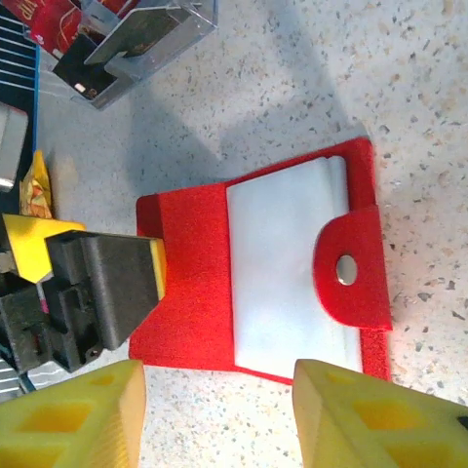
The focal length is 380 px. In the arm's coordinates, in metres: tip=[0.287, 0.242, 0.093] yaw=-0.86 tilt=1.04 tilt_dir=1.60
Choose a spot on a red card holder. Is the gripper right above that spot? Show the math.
Red card holder: at (186, 333)
Spot straight below the gripper: (395, 343)
Error right in the image ≈ -0.117 m
Error up in the image ≈ -0.007 m, after correcting for the viewing angle (in raw pixels, the point is above the landing spot)
Image right, in the arm's axes = (cos(yaw), sin(yaw)) = (cos(-0.86), sin(-0.86)) = (0.652, -0.758)
Image up, in the arm's axes = (-sin(yaw), cos(yaw)) = (0.758, 0.652)
Move = error right × image right + error up × image up = -0.117 × (0.652, -0.758) + (-0.007) × (0.758, 0.652) = (-0.082, 0.084) m
Goal = tip + move = (0.287, 0.242) + (-0.082, 0.084) = (0.205, 0.326) m
Distance to move = √((-0.082)² + 0.084²) = 0.117 m
Lined up (within 0.02 m)? 0.117 ≥ 0.02, so no
